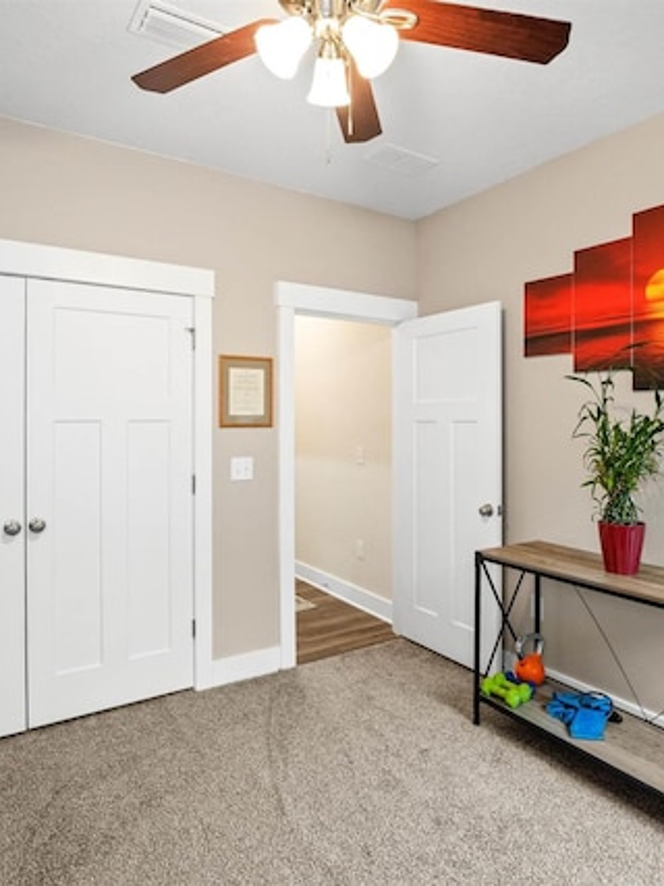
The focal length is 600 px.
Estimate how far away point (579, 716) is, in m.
2.416
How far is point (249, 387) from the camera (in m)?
3.168
